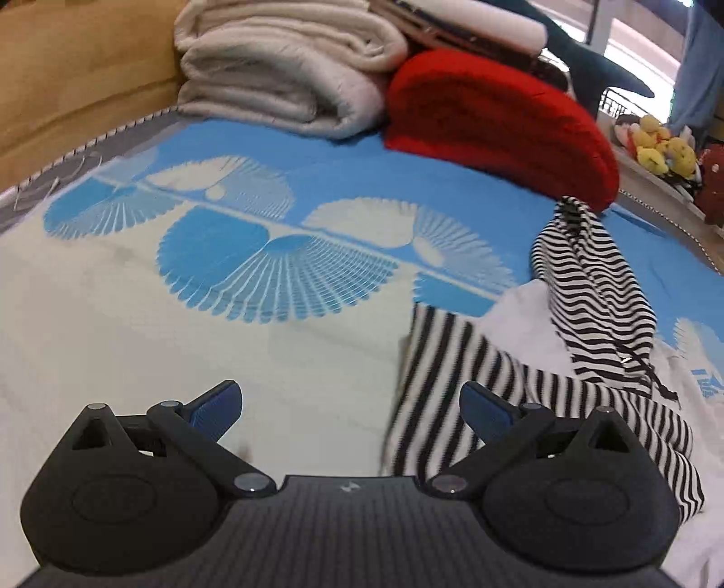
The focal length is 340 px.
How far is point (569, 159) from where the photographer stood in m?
0.561

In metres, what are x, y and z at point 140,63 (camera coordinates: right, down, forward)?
(-0.547, -0.613, 0.572)

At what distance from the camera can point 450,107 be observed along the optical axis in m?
0.580

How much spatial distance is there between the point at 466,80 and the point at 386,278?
1.565 ft

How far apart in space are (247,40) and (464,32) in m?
0.485

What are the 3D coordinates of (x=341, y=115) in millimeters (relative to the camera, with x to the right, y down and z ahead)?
(-24, -381, 619)

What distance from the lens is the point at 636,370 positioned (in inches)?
10.97

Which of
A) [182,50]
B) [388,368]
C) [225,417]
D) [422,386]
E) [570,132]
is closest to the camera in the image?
[225,417]

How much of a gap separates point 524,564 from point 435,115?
72.6 cm

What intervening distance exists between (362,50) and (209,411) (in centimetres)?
75.8

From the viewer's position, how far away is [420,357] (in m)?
0.247

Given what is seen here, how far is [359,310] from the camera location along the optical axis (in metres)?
0.309

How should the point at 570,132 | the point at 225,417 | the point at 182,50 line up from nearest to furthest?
the point at 225,417, the point at 570,132, the point at 182,50

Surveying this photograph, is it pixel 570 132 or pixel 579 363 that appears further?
pixel 570 132

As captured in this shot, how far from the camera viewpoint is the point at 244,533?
0.146ft

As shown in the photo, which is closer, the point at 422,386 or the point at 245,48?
the point at 422,386

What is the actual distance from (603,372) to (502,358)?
0.135m

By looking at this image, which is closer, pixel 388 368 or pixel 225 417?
pixel 225 417

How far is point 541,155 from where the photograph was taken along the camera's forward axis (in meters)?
0.585

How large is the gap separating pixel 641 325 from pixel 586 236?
0.589 ft

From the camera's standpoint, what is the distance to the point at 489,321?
0.291 meters

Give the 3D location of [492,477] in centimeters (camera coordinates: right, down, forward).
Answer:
(3.0, 3.8, 6.1)

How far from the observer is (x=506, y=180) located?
66.4 cm
